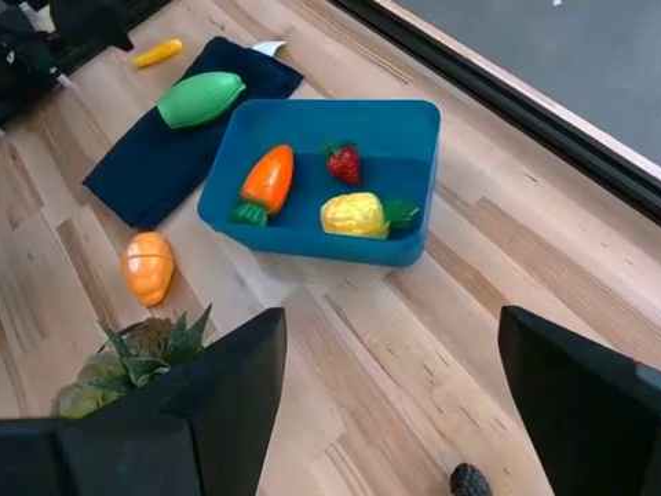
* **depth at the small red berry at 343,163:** 40 cm
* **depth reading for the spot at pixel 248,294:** 40 cm
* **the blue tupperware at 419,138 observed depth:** 39 cm
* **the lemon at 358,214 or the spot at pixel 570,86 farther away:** the spot at pixel 570,86
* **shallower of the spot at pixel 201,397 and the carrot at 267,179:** the spot at pixel 201,397
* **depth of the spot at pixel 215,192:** 39 cm
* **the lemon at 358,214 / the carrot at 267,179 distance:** 10 cm
